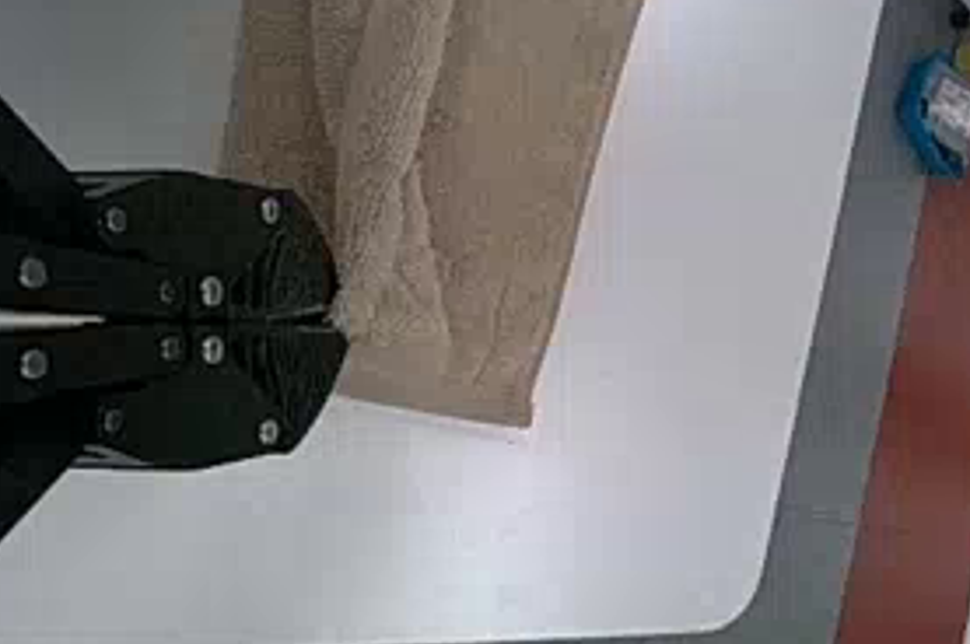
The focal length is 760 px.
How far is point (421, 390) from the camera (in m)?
0.322
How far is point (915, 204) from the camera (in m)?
2.124
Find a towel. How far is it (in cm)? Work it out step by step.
Pixel: (502, 36)
Edge pixels: (231, 118), (592, 163)
Size in pixels = sqrt((592 - 231)**2 + (163 - 118)**2) = 364 px
Physical size ~ 15.7 cm
Depth = focal length * physical size / size in pixels = 760 * 15.7 / 364 = 32.8 cm
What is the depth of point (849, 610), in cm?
208.2
